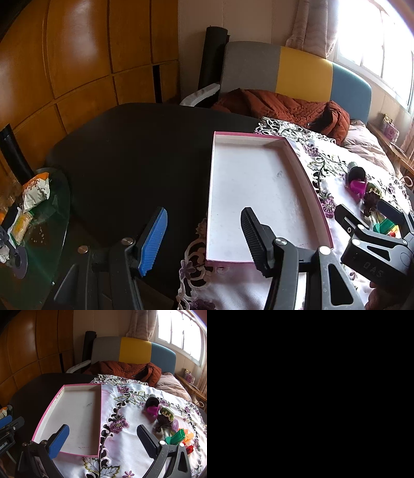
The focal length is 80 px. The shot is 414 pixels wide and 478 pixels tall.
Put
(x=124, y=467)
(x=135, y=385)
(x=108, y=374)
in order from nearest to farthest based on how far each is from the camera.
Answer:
(x=124, y=467) → (x=135, y=385) → (x=108, y=374)

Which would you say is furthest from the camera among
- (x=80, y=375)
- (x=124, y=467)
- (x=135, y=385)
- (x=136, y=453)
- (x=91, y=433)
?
(x=80, y=375)

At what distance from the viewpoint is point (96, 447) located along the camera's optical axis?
165 mm

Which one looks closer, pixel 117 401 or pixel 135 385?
pixel 117 401

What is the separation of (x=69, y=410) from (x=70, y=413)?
13 mm

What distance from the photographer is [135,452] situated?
0.152 meters

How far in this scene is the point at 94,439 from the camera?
184mm

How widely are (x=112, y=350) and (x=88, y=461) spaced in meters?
1.056

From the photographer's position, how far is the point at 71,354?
50.17 inches

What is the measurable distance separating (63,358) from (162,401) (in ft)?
4.525

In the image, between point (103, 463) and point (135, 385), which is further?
point (135, 385)

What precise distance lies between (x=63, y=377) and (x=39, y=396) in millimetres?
226

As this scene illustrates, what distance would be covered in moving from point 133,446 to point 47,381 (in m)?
0.668

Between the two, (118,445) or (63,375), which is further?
(63,375)

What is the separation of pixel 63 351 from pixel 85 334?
1.554 feet

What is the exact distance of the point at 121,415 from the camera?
0.259m

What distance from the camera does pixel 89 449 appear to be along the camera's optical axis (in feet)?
0.525

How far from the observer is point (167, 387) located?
0.505m

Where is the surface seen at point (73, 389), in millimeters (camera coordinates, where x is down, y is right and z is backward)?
(-22, -145, -380)

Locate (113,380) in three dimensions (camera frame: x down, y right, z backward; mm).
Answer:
(-77, 55, -463)

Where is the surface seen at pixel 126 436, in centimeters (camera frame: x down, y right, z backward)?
(11.5, 6.5, -19.3)

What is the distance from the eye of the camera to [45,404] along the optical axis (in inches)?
11.82

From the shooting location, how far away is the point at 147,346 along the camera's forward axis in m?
0.746
